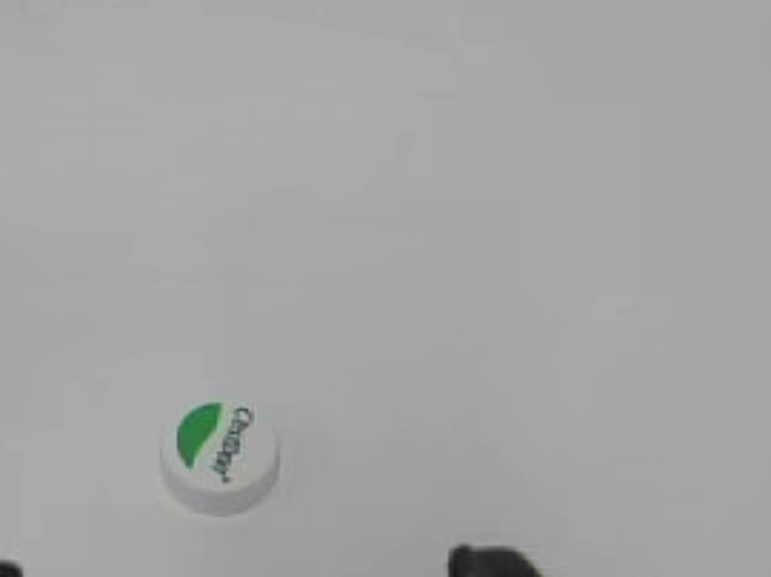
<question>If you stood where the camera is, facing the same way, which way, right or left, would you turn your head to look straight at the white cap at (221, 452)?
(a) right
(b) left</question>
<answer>(b)</answer>
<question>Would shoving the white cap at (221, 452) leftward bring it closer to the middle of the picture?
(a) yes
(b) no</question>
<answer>(b)</answer>
